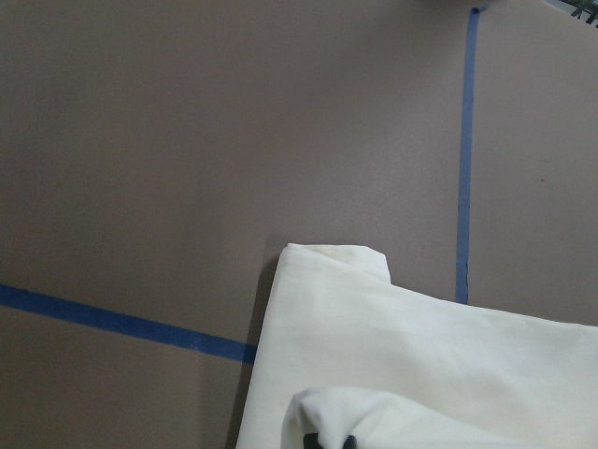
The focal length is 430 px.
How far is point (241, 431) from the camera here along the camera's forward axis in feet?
0.741

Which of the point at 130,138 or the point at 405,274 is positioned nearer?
the point at 130,138

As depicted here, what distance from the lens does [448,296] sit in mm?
293

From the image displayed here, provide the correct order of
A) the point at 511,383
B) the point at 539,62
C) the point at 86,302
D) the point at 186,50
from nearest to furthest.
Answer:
the point at 86,302, the point at 511,383, the point at 186,50, the point at 539,62

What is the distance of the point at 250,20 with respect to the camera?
1.066 feet

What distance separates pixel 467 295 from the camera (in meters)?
0.298

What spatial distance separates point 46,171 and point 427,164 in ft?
0.830

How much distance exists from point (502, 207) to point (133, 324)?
0.273 meters

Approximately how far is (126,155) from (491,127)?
11.12 inches

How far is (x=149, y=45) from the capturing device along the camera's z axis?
29.2 centimetres

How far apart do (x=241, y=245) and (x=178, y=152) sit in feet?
0.232

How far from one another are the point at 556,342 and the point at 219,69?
0.990 ft

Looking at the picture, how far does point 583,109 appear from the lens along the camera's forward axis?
403mm

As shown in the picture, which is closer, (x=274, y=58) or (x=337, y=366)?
(x=337, y=366)

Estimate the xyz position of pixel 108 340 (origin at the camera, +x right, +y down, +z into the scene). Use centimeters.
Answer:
(-9.8, 5.9, 22.4)

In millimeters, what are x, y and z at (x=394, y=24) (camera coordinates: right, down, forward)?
(81, -171, 367)

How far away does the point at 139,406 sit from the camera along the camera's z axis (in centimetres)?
21.8

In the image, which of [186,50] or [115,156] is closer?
[115,156]

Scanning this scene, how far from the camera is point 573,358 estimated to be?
30.1 centimetres

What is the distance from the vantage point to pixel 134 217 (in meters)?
0.250

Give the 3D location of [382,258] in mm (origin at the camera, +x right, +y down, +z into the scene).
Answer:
(55, 21, 286)

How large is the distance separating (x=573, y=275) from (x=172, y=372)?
29.7 centimetres

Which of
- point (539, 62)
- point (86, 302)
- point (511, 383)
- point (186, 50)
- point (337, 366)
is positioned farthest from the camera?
point (539, 62)
